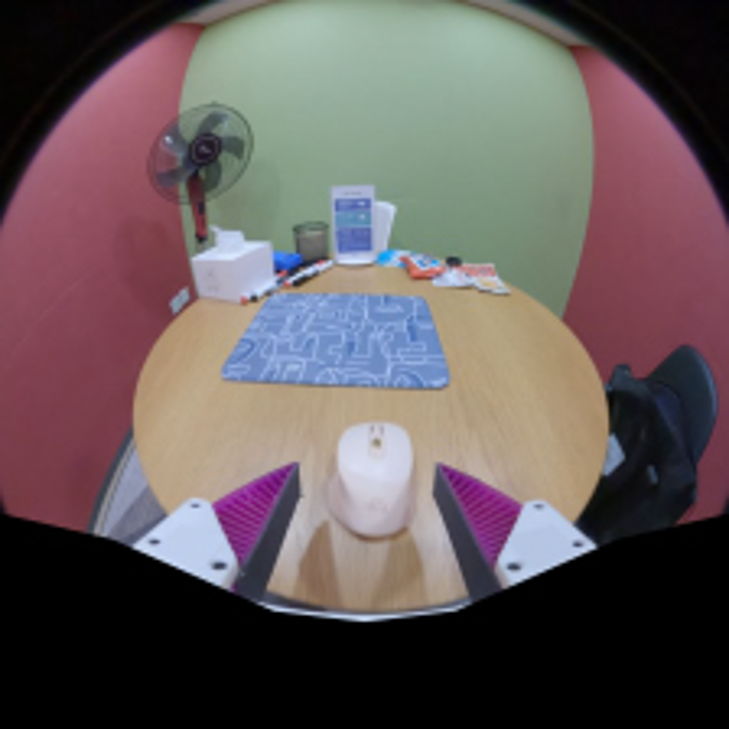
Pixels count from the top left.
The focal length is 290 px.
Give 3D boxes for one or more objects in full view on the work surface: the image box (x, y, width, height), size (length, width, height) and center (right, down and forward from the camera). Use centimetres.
- white computer mouse: [329, 423, 88, 114], [9.4, 6.7, 4.3], [0.6, 9.5, 22.1] cm

